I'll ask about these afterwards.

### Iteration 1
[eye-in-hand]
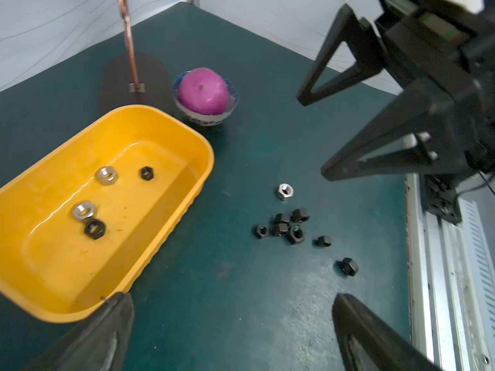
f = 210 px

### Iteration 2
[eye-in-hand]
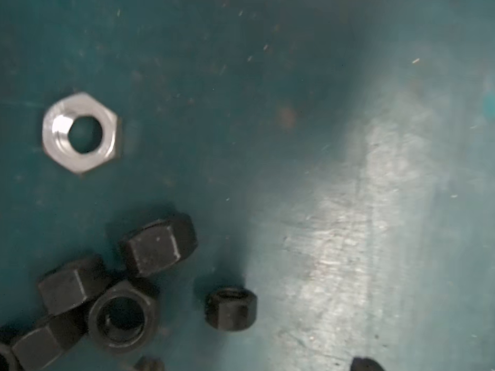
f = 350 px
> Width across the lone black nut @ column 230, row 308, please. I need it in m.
about 0.020 meters
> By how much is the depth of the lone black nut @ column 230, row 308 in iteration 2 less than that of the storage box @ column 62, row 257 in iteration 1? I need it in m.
0.124 meters
